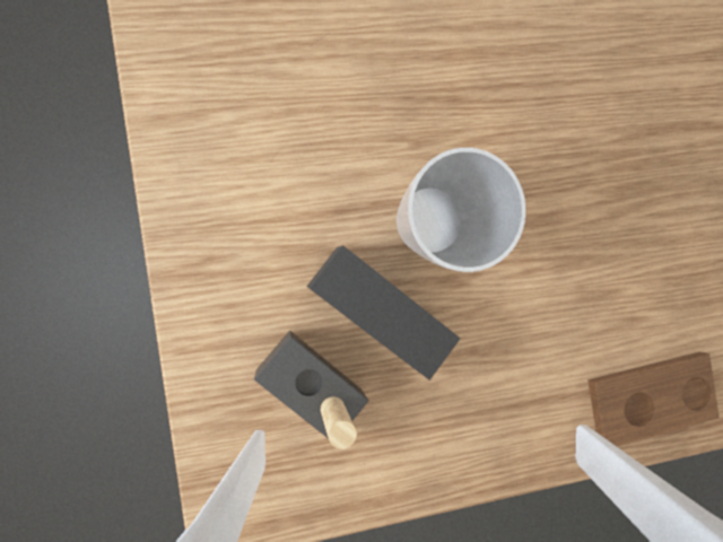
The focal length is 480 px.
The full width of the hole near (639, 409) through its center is 31 millimeters.
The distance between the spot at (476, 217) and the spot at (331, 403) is 185 millimeters.
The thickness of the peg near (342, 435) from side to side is 18 millimeters.
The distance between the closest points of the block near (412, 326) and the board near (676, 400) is 147 millimeters.
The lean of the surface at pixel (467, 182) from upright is 10°.
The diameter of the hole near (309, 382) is 21 millimeters.
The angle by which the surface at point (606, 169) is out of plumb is 90°.
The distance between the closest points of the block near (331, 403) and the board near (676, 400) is 211 millimeters.
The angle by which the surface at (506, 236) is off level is 84°.
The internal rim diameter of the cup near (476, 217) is 78 millimeters.
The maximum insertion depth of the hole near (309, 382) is 7 millimeters.
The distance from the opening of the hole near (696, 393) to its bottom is 5 millimeters.
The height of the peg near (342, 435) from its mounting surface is 57 millimeters.
